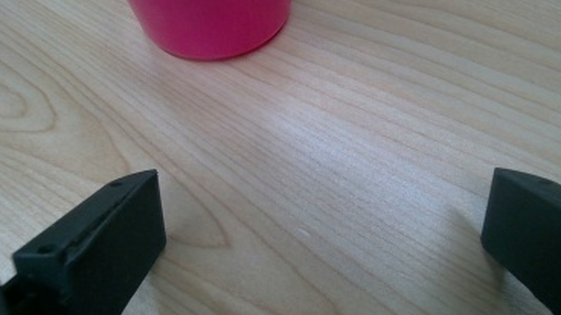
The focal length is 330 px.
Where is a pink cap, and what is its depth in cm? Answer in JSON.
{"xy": [209, 15], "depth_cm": 10.7}
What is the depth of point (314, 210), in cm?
10.1
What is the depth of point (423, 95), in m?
0.120
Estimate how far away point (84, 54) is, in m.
0.131
